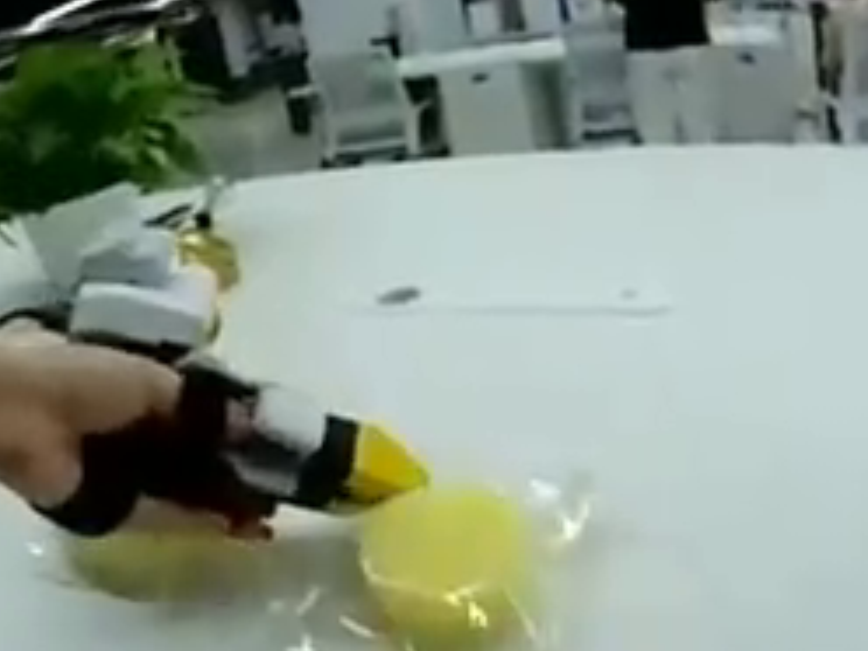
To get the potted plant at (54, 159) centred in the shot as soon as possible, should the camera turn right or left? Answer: Left
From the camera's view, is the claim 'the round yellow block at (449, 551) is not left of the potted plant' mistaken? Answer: No
